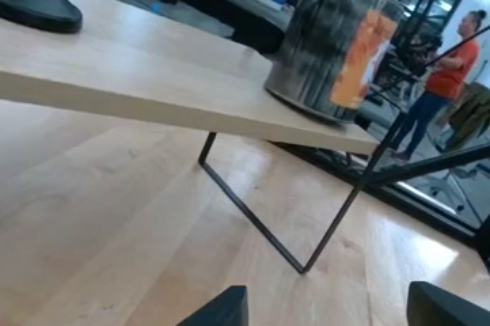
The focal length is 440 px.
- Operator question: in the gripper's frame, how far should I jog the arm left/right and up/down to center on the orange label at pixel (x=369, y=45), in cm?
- right 4.3 centimetres and up 6.6 centimetres
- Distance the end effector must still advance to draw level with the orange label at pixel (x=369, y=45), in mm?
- 201 millimetres
